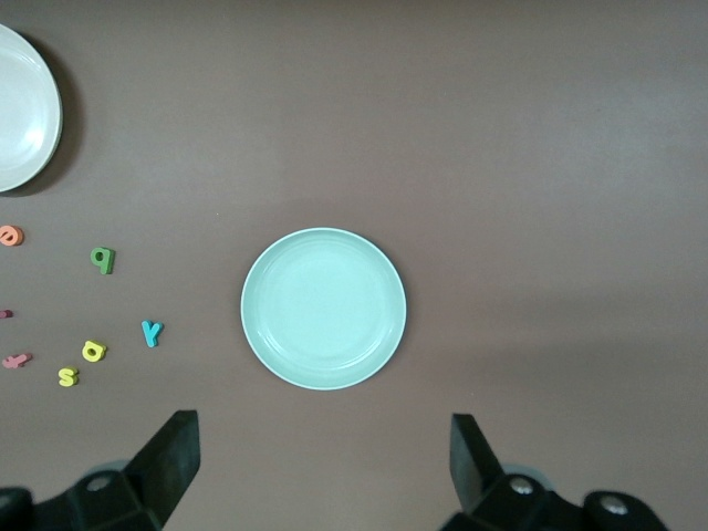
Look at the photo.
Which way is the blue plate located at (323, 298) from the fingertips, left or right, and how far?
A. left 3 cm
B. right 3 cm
A

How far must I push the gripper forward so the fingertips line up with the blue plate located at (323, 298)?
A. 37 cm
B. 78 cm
A

